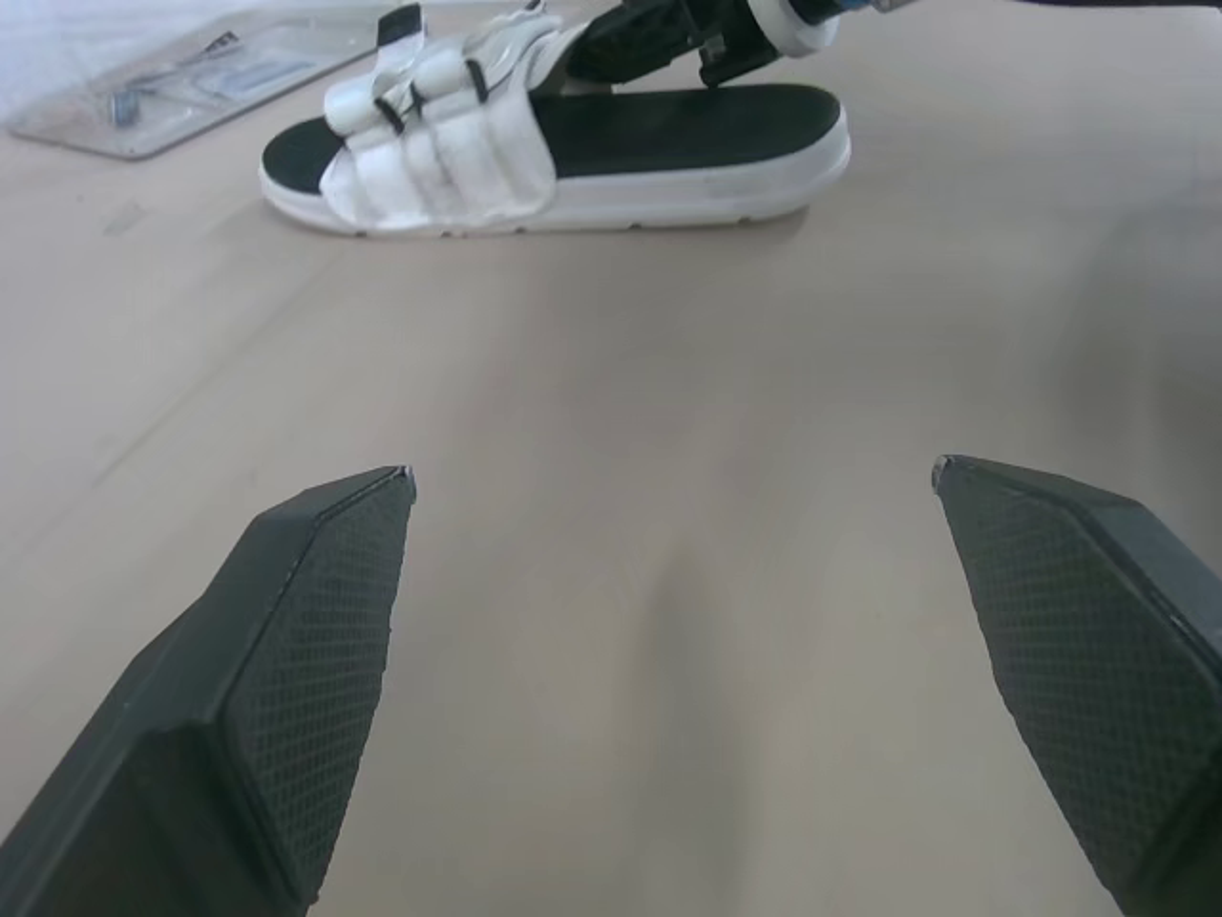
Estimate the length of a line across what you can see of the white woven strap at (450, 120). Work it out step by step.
Real size ≈ 7.1 cm
Opposite edges: (450, 39), (450, 228)
Apparent size = 228 - 39 = 189 px
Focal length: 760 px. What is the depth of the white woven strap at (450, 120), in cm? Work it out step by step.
Distance from the camera = focal length · real size / apparent size = 760 · 7.1 / 189 = 28.6 cm
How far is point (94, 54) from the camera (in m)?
0.512
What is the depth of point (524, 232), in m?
0.334
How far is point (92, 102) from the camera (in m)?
0.490
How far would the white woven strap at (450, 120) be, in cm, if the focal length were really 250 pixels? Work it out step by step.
Distance from the camera = focal length · real size / apparent size = 250 · 7.1 / 189 = 9.4 cm
